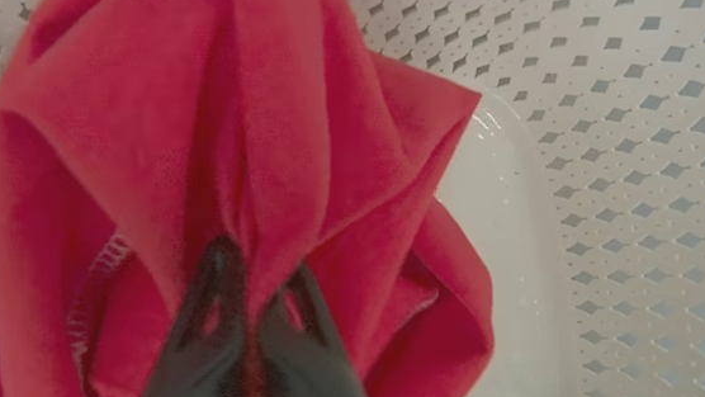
**For the point at (689, 26) and the point at (610, 351), whose distance to the camera is larger?**
point at (610, 351)

**depth of the point at (621, 231)
Use centimetres. Leave out the unit.**
25.3

**How far into the scene is the point at (561, 114), counting from the camera in centimetres? Leave out the unit.**
27.0

**Depth to the point at (639, 127), please. Use centimetres. Leave out the unit.**
24.4

**How far away from the viewer does the point at (666, 382) sit in centimetres? Leave out the unit.**
23.2

**Depth of the point at (529, 325) from the viewer in centimetres? Leave out the unit.**
28.3

